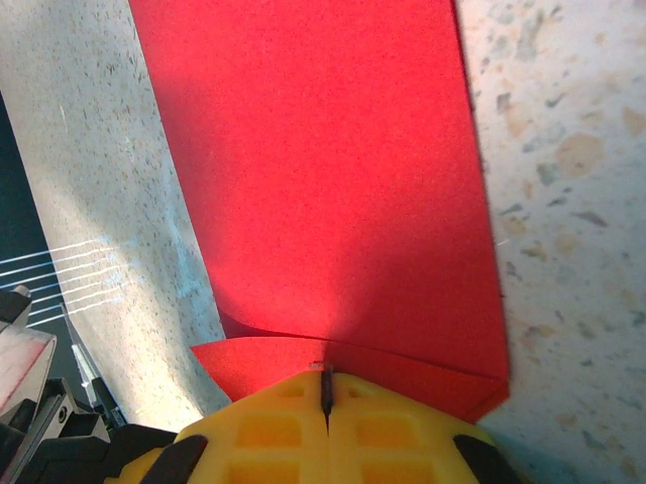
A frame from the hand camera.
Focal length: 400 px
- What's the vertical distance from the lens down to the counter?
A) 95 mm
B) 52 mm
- B)
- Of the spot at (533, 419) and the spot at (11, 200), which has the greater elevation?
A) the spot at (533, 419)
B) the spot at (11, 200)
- B)
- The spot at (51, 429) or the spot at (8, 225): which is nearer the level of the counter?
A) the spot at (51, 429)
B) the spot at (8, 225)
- B)
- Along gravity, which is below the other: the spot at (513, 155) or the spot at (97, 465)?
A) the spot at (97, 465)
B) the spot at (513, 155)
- B)
